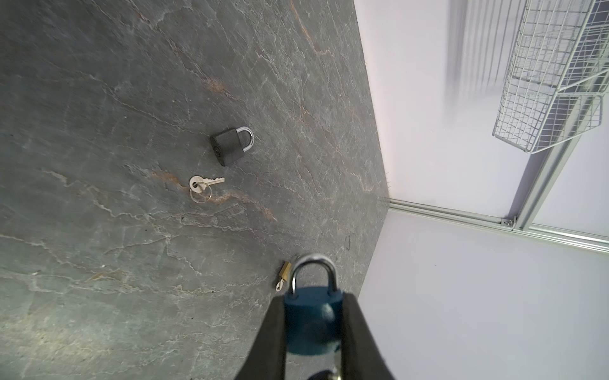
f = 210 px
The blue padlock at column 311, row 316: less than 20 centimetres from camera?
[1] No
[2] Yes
[2]
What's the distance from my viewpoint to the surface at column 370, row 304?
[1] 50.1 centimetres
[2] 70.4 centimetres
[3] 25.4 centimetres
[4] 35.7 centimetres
[2]
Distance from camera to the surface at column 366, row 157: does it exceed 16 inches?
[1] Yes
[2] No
[1]
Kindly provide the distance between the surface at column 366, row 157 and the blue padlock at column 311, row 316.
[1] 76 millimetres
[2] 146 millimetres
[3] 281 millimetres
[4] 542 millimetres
[4]
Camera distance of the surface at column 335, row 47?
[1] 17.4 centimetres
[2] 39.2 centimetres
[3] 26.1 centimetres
[2]
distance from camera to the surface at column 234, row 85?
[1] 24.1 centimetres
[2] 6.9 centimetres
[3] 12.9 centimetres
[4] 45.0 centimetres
[1]
